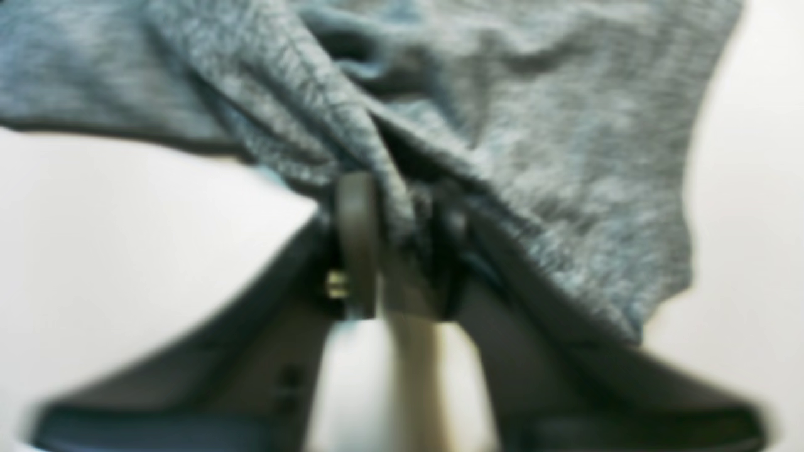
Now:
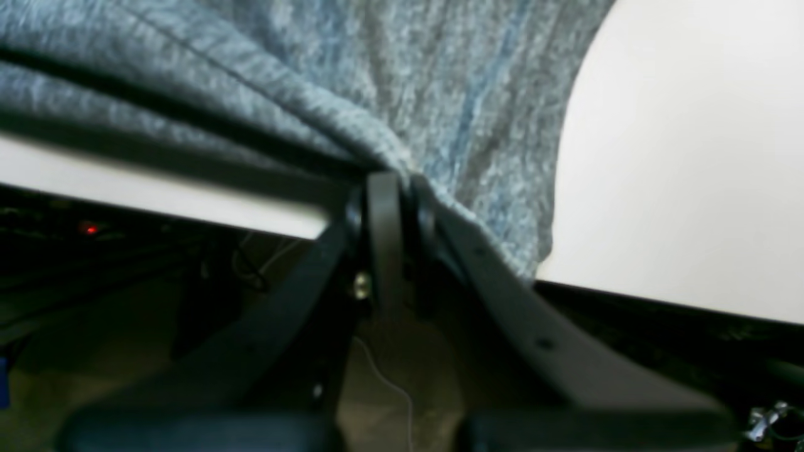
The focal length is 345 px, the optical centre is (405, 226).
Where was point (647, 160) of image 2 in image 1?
[790, 420]
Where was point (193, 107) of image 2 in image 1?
moved
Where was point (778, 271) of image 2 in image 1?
out of view
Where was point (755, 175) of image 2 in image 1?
out of view
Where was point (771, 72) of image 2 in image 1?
out of view
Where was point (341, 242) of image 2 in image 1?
on the gripper
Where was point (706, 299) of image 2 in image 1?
out of view
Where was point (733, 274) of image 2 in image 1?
out of view
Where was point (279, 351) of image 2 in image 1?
on the gripper
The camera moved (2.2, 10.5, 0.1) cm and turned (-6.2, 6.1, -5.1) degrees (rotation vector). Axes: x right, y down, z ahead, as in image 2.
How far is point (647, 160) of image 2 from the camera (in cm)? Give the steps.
In image 1: (790, 420)
Lens distortion: too large to triangulate
Estimated depth ≈ 15.6 cm
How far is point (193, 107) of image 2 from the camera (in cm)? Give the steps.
In image 1: it moved, so can't triangulate
Estimated depth ≈ 10.8 cm
